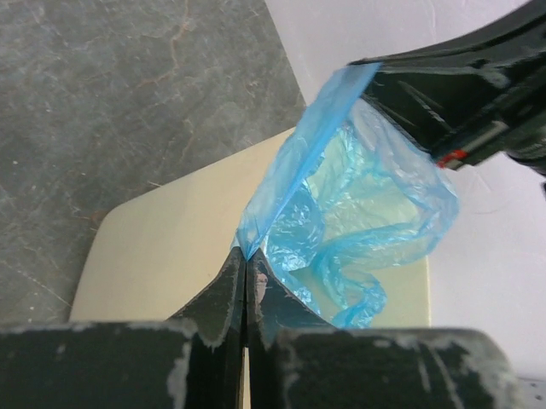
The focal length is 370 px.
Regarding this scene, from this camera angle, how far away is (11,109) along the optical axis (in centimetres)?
32.7

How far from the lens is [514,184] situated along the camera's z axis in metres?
0.63

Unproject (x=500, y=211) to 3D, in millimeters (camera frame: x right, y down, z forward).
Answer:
(395, 13, 664)

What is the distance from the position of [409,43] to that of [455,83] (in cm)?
44.8

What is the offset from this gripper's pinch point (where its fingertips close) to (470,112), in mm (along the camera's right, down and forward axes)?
(137, -77, 93)

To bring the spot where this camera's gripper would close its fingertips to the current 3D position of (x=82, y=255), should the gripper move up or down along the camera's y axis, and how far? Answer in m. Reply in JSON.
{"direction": "down", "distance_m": 0.032}

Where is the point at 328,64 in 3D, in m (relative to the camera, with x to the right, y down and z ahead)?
(0.104, -0.265, 0.702)

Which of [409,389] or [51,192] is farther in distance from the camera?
[51,192]

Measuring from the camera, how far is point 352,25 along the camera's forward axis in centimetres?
65.3

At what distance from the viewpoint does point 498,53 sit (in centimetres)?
21.7

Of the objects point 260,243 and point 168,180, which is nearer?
point 260,243

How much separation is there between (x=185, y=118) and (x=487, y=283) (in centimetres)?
64.5

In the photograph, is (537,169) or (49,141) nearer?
(537,169)

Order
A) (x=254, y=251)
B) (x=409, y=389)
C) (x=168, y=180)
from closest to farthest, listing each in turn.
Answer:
(x=409, y=389)
(x=254, y=251)
(x=168, y=180)

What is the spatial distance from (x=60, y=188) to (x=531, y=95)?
38.4 cm

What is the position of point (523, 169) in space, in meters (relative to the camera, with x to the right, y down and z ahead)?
(0.404, -0.056, 0.618)

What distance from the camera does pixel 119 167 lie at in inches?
15.84

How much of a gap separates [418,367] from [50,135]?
1.325ft

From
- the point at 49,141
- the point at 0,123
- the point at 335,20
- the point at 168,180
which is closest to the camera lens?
the point at 0,123

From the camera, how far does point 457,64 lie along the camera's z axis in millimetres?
226

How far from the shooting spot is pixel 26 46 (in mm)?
345

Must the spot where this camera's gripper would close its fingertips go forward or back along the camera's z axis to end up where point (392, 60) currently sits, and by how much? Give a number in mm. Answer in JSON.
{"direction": "forward", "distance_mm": 94}

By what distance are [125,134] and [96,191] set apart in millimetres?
78

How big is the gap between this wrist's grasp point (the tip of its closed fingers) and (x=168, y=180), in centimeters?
32.9

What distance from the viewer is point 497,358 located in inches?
1.26

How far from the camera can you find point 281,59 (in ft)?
2.22

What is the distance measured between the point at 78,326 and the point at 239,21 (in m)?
0.65
